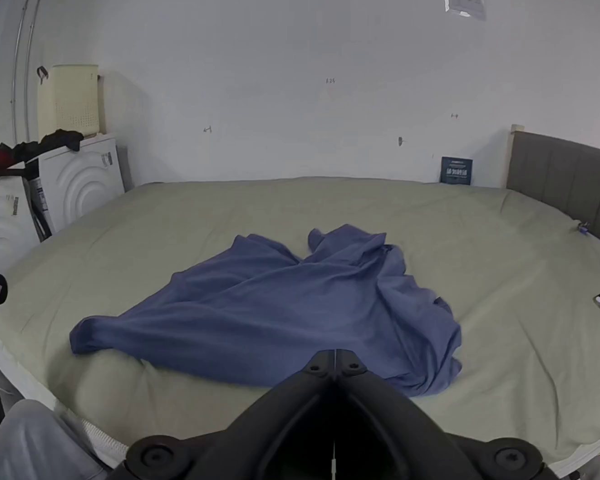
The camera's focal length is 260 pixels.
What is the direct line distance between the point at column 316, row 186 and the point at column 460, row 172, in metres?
0.755
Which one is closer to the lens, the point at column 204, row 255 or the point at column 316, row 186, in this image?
point at column 204, row 255
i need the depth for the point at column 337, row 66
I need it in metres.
1.010
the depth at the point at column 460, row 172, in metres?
1.099
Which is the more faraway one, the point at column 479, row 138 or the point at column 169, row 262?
point at column 479, row 138
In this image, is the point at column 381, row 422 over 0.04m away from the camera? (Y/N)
Y.
